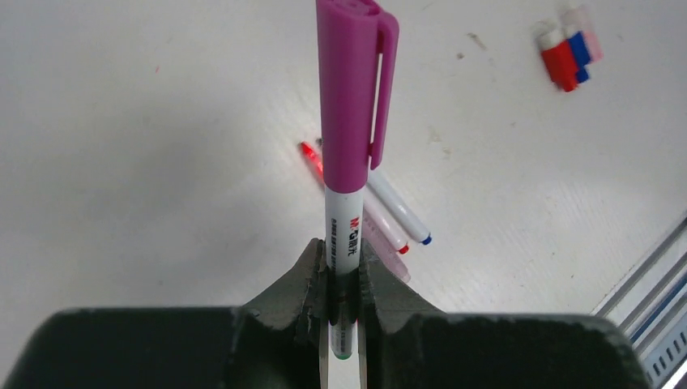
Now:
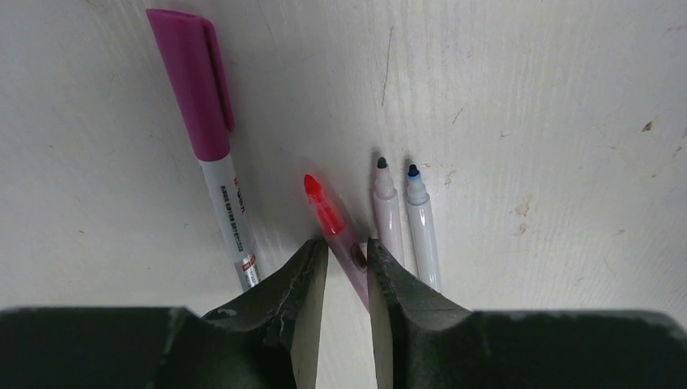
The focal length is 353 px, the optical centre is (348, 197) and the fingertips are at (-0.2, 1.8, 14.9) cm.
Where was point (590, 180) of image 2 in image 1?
[458, 96]
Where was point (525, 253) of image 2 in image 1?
[461, 169]
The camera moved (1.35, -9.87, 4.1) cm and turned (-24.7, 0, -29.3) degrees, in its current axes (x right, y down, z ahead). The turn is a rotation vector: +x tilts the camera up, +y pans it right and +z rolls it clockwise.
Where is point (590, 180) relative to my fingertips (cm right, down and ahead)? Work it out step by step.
Same point in image 1: (458, 96)
Lens distortion: small
Without the rotation = (458, 96) rotated by (24.7, 0, 29.3) degrees = (567, -6)
Shift in y = -6 - 180 = -186 px
Pixels from centre = -6 - 197 = -203 px
Depth = (focal length × move down - pixels from centre × move ahead) / shift = (353 × (-9.87) - (-203) × 4.1) / (-186) = (-3484.11 - (-832.3)) / (-186) = -2651.81 / (-186) = 14.3 cm
Right of the camera ≈ 10.0 cm
Down from the camera ≈ -0.7 cm
Offset = (right, down, depth) - fingertips = (10.0, -0.7, 14.3) - (-0.2, 1.8, 14.9) = (10.2, -2.5, -0.6) cm
Between the fingers? no
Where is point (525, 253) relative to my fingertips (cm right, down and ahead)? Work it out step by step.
Same point in image 1: (461, 169)
Lens distortion: small
Without the rotation = (461, 169) rotated by (24.7, 0, 29.3) degrees = (512, 77)
Shift in y = 77 - 253 = -176 px
Pixels from centre = 77 - 197 = -120 px
Depth = (focal length × move down - pixels from centre × move ahead) / shift = (353 × (-9.87) - (-120) × 4.1) / (-176) = (-3484.11 - (-492)) / (-176) = -2992.11 / (-176) = 17.0 cm
Right of the camera = (x - centre x) × depth / focal length = (525 - 348) × 17.0 / 353 = 8.5 cm
Down from the camera = (y - centre y) × depth / focal length = (253 - 197) × 17.0 / 353 = 2.7 cm
Offset = (right, down, depth) - fingertips = (8.5, 2.7, 17.0) - (-0.2, 1.8, 14.9) = (8.7, 0.9, 2.1) cm
Between the fingers? no
